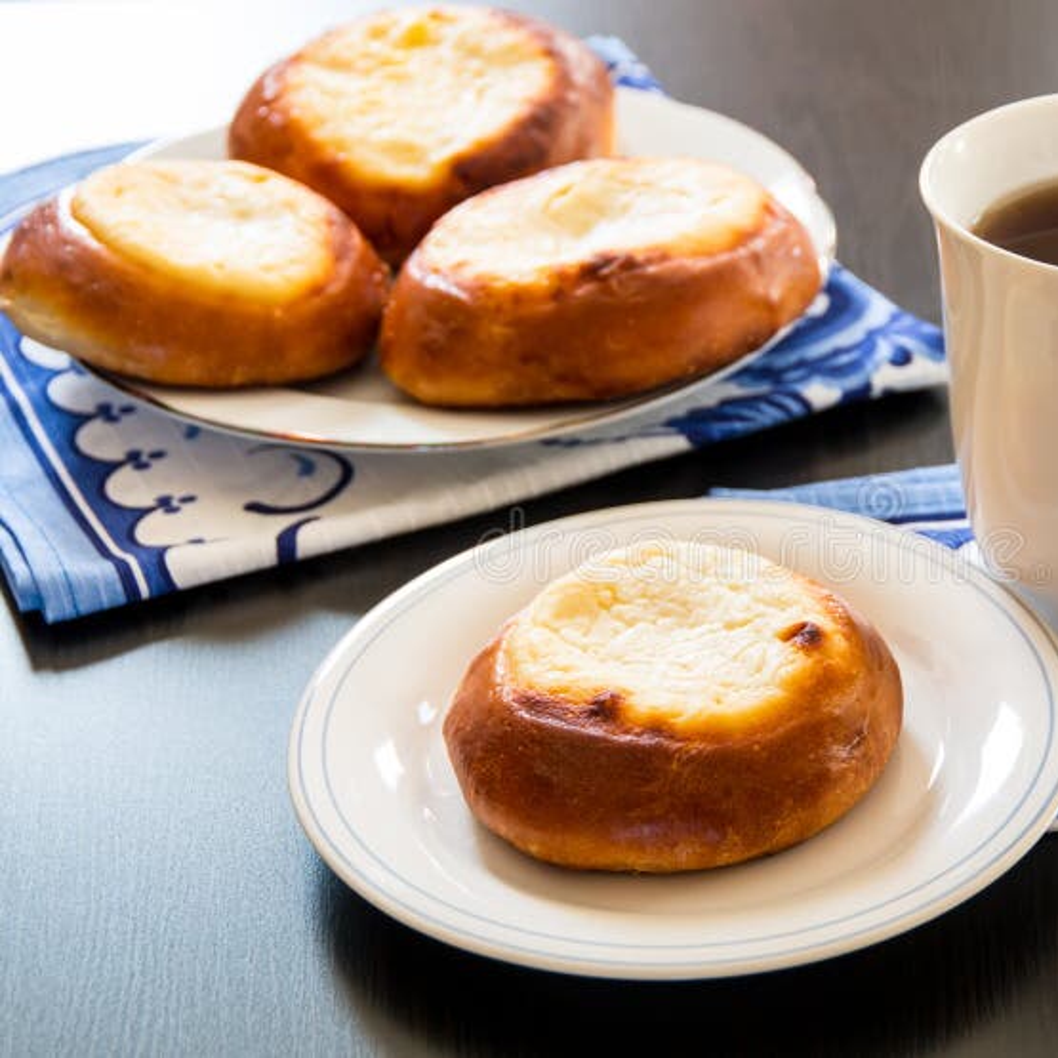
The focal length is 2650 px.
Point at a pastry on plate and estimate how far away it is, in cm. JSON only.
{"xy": [673, 713], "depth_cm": 54.7}
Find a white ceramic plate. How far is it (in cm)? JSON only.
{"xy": [734, 912], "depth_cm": 53.7}
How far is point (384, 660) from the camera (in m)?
0.597
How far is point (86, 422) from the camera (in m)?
0.745
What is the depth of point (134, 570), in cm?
66.5
